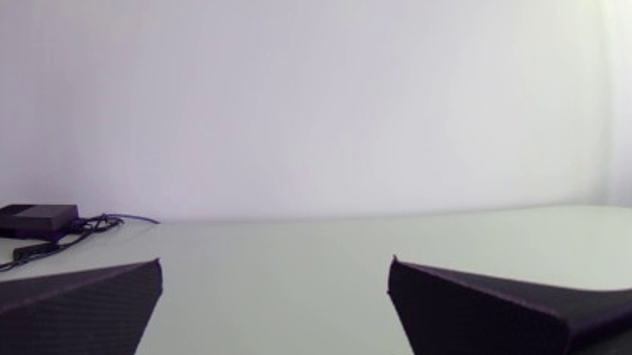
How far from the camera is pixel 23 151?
0.716 meters

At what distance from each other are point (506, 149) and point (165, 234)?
82.2cm

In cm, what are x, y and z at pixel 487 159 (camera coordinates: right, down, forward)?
(42.0, -4.3, 81.5)

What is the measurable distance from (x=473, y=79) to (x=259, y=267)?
626mm

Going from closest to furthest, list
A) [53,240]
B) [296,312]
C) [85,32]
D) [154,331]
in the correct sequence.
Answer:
[154,331]
[296,312]
[53,240]
[85,32]

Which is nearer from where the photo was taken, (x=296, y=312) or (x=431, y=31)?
(x=296, y=312)

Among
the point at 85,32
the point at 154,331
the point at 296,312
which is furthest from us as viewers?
the point at 85,32

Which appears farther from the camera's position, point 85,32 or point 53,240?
point 85,32

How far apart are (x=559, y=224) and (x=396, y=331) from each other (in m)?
0.573

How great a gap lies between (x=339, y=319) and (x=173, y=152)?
0.534 metres

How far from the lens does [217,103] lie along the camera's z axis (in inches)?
29.19

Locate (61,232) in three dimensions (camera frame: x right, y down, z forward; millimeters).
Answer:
(-547, 123, 640)

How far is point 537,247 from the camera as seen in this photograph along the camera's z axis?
1.944 feet

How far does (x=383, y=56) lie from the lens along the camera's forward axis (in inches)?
29.39

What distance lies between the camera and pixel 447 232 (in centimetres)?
70.5

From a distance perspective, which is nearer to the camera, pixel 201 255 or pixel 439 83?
pixel 201 255

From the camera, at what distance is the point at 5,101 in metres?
0.681

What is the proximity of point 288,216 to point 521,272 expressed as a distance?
1.653 feet

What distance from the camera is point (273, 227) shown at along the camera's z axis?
0.757 meters

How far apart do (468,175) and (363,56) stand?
0.371m

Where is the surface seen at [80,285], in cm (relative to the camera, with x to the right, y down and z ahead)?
(-4.8, 2.3, 6.1)

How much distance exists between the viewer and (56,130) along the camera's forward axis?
0.716 metres

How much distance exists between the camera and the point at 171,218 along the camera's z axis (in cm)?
78.9
